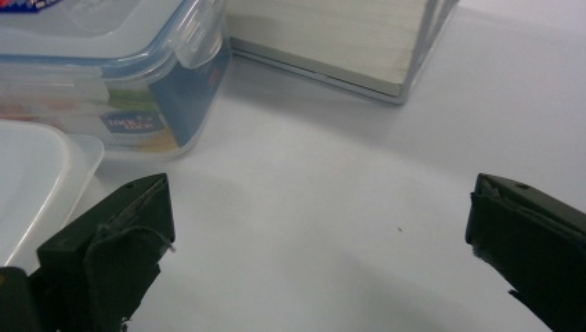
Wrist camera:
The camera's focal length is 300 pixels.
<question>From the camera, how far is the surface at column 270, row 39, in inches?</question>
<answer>roughly 8.9 in</answer>
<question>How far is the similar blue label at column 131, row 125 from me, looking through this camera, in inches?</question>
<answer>roughly 6.1 in</answer>
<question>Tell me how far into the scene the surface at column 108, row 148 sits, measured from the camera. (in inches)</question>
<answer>roughly 6.9 in</answer>
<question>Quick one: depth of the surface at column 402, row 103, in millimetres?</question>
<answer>roughly 195 mm</answer>
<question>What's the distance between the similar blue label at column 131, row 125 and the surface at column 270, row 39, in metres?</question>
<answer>roughly 0.123 m</answer>
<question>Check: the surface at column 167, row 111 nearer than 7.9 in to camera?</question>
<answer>yes</answer>
